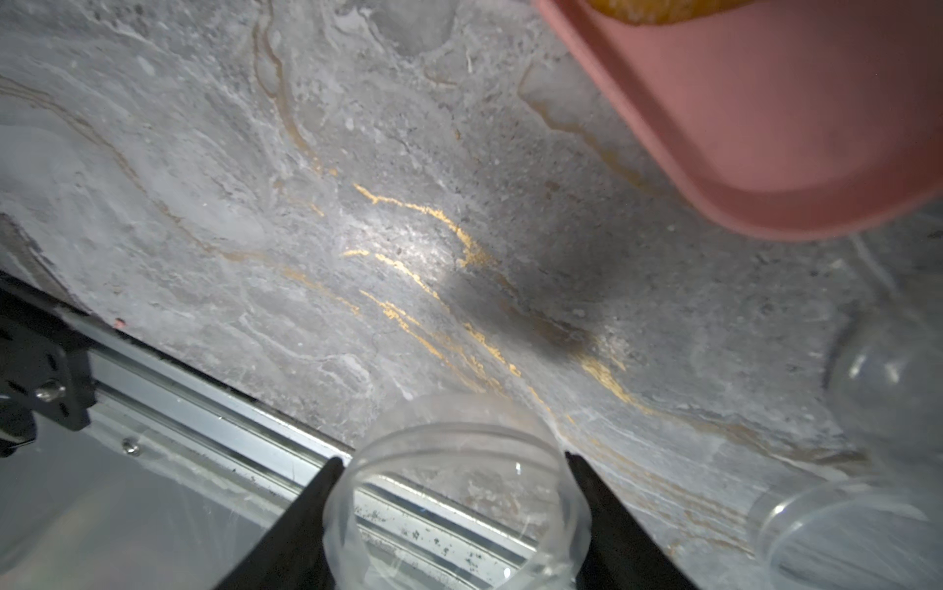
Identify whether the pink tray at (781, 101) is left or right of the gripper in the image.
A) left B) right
B) right

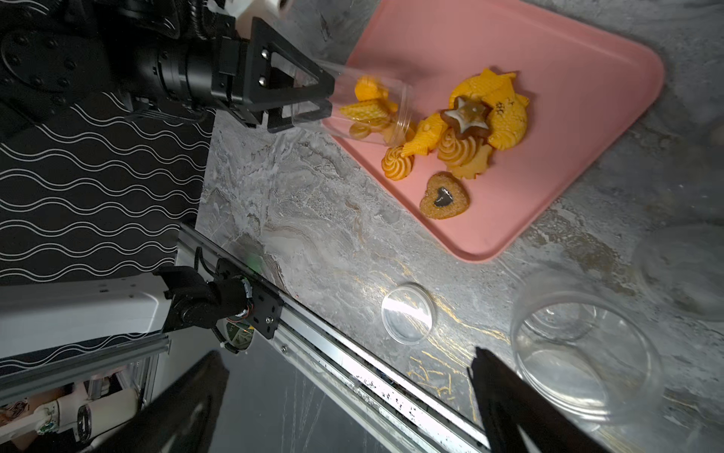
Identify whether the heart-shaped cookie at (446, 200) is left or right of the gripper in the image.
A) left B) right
B) right

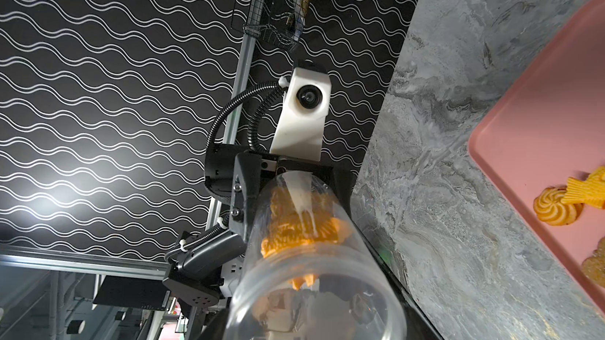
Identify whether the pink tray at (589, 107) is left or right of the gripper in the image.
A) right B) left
A) right

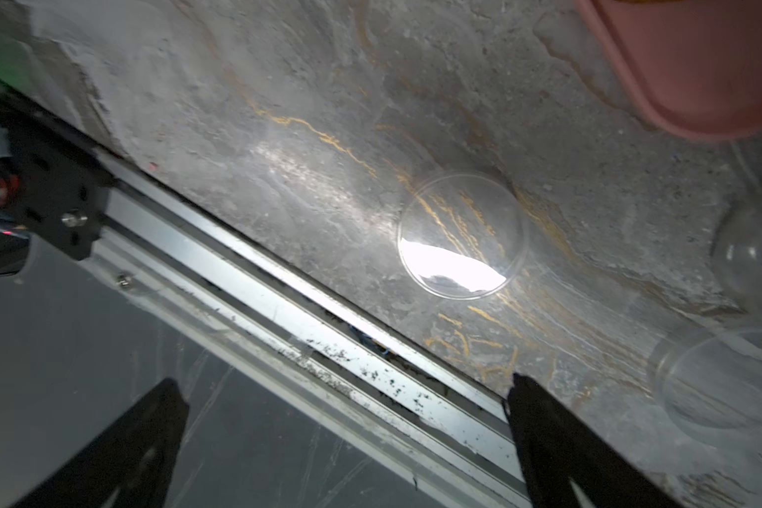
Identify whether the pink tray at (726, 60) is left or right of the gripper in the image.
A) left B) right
B) right

